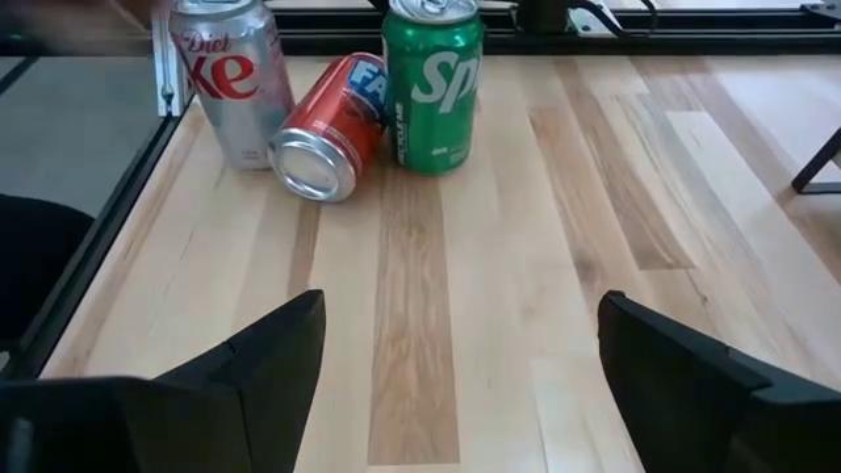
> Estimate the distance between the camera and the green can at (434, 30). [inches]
The depth at the green can at (434, 30) is 10.0 inches.
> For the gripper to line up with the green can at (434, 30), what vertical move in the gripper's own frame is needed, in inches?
In the wrist view, the vertical jog that puts the tool tip in line with the green can at (434, 30) is 3.3 inches up.
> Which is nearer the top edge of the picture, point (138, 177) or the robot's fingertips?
Point (138, 177) is nearer the top of the picture than the robot's fingertips.
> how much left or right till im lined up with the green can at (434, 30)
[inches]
The side-to-side move that centers the gripper on the green can at (434, 30) is 0.2 inches left.
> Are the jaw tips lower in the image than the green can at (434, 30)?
Yes.
